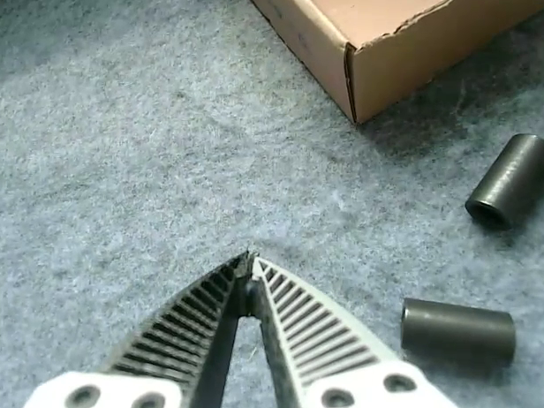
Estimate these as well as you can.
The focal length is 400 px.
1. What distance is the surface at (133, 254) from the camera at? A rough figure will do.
8 inches.
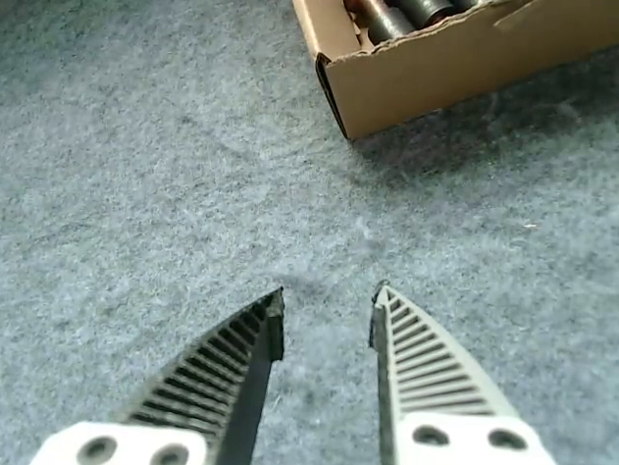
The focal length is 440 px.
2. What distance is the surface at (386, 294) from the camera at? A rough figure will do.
5 inches.
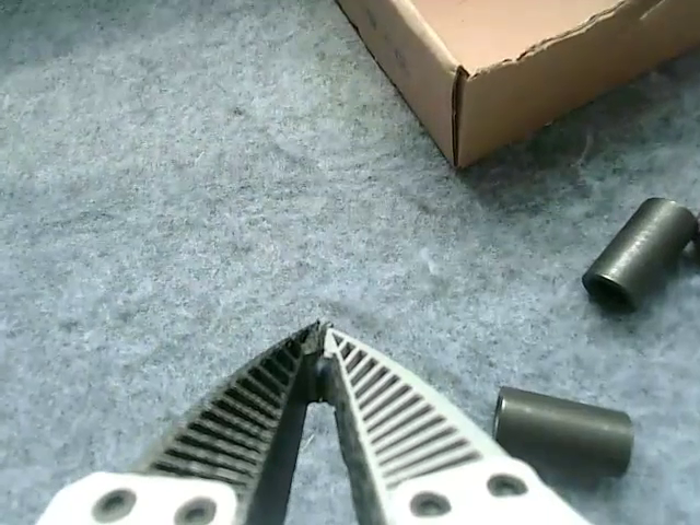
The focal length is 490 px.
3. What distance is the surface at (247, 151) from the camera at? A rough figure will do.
8 inches.
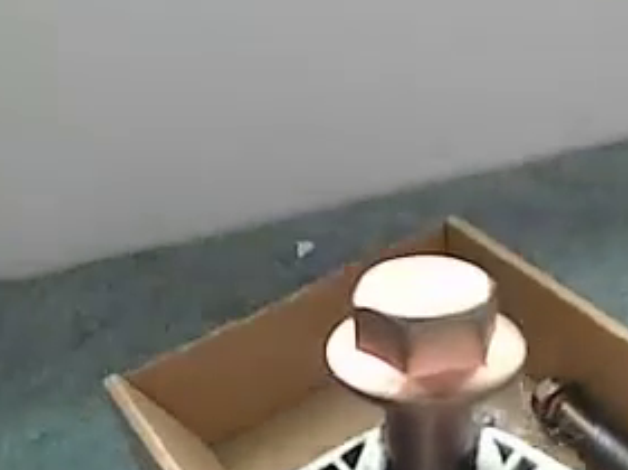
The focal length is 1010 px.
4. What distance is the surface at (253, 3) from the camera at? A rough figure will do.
19 inches.
